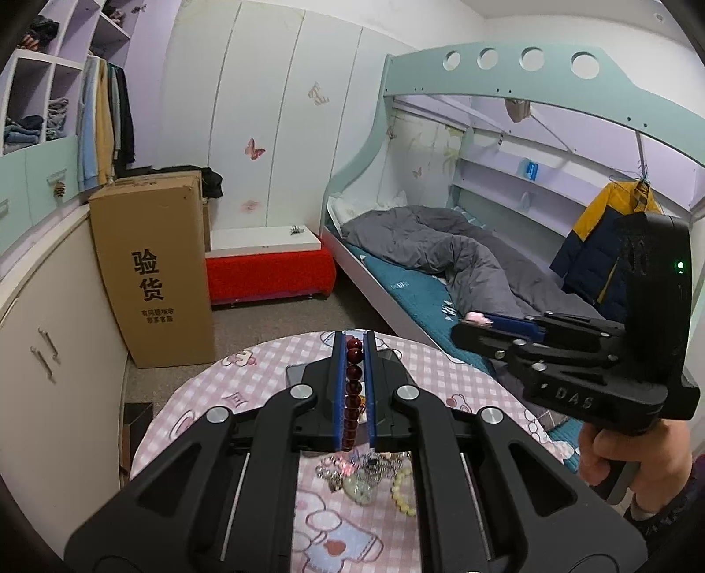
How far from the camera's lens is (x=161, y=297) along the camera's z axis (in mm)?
877

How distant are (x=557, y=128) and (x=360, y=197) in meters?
1.536

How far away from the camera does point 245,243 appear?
1423mm

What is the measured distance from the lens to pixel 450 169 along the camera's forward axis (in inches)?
82.78

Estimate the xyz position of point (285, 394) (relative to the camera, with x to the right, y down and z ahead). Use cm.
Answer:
(-2.0, 3.6, 7.3)

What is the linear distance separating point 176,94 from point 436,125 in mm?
1819

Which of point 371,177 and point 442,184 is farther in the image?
point 442,184

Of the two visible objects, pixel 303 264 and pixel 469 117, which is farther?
pixel 469 117

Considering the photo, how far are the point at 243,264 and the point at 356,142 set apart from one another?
3.480ft

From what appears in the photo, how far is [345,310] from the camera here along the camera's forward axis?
169.1 cm

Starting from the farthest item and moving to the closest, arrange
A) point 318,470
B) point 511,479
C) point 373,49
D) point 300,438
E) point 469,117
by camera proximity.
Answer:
point 469,117 > point 373,49 > point 318,470 > point 300,438 > point 511,479

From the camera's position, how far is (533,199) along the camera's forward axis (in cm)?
156.1

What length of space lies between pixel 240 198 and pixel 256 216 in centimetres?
15.6

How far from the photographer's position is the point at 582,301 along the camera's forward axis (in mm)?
916

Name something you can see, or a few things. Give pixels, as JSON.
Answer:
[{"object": "dark red bead bracelet", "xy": [353, 384]}]

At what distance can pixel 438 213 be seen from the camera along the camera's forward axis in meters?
1.737

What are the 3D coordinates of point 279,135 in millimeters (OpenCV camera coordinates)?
(-447, -806, 1431)

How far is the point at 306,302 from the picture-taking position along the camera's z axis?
169.3 centimetres
